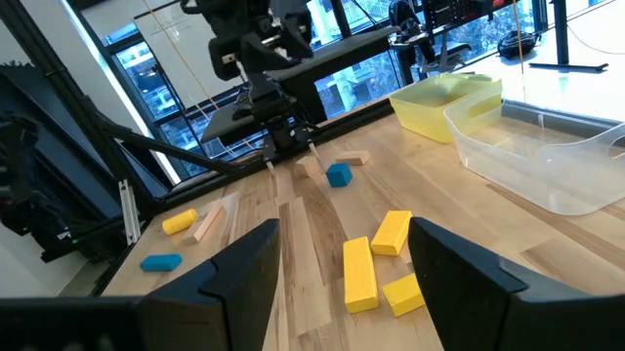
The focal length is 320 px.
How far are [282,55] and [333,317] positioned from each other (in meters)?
0.372

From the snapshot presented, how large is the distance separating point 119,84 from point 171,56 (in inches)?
24.83

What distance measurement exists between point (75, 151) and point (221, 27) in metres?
2.739

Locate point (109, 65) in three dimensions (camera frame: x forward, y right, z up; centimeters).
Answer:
(308.2, -205.1, 108.7)

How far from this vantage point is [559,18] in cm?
280.4

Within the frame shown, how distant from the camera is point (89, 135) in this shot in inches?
26.08

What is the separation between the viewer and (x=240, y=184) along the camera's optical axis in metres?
0.719

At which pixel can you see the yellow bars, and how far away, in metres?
(358, 273), 0.317 metres

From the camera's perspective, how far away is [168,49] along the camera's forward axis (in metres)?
2.994

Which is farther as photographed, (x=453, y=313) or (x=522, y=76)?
(x=522, y=76)

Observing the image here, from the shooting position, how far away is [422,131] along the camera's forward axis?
0.587 metres

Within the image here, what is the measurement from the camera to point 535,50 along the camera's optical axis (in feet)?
11.136

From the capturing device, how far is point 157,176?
3.344 meters

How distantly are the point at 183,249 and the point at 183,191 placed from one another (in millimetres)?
281

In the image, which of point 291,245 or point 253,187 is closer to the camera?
point 291,245

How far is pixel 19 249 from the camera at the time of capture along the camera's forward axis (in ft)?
7.343

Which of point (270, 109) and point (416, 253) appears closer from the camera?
point (416, 253)

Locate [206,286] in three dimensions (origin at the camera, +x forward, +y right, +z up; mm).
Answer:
(62, -22, -22)
